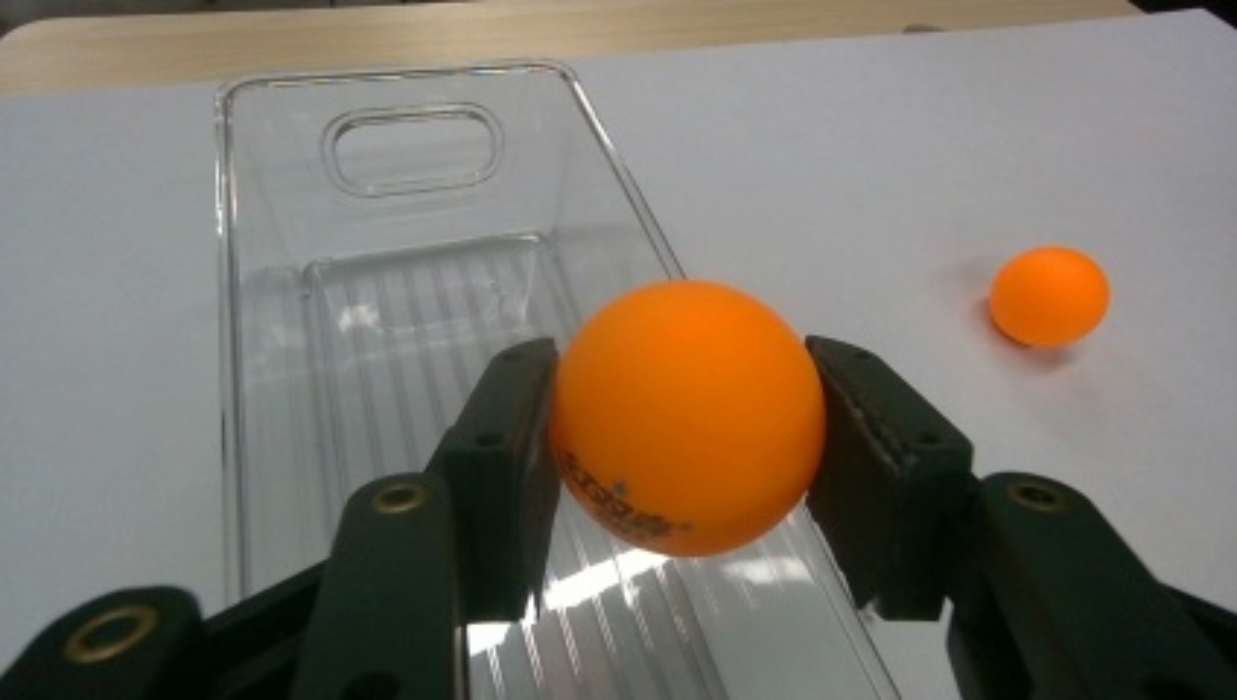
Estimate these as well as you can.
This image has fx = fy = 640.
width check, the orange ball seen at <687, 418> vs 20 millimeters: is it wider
yep
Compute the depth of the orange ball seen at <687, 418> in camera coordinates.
It's about 6.7 centimeters away.
